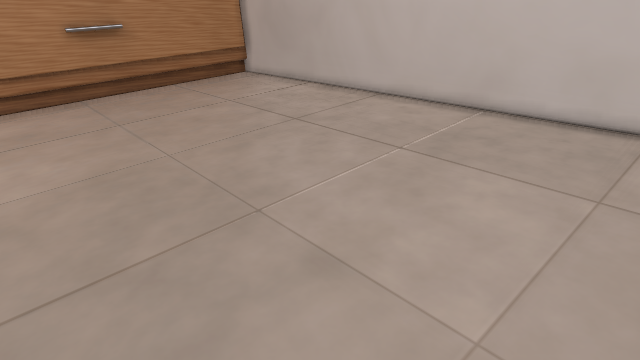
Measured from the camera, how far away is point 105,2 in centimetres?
134.2

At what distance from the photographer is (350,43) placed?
1284 millimetres

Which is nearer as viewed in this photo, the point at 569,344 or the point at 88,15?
the point at 569,344

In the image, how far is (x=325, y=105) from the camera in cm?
116.3

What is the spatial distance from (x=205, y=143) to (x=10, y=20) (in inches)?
34.08

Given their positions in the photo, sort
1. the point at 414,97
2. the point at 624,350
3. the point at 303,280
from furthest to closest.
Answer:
the point at 414,97 > the point at 303,280 > the point at 624,350

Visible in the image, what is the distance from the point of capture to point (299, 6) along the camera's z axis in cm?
141.1

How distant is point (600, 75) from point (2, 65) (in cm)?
166.6

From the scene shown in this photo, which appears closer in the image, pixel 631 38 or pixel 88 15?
pixel 631 38

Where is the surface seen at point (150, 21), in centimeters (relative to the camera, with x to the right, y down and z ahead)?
(-65.4, -61.1, 145.5)

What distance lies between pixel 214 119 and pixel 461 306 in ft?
2.910

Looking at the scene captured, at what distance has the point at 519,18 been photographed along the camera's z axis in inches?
34.54

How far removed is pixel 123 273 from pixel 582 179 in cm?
70.6

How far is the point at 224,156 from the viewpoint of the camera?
0.814m

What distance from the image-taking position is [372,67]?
49.10 inches

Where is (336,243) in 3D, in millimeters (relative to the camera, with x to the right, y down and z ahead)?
(22, 84, 500)

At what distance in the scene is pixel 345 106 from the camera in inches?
44.83

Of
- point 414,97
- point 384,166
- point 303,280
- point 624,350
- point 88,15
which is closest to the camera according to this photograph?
point 624,350

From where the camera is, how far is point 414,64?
112.5 cm

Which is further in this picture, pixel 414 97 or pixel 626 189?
pixel 414 97

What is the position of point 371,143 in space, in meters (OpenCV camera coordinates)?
(0.114, -0.081, 0.836)

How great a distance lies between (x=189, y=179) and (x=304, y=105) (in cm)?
55.5

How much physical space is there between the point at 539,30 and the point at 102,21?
4.557 ft
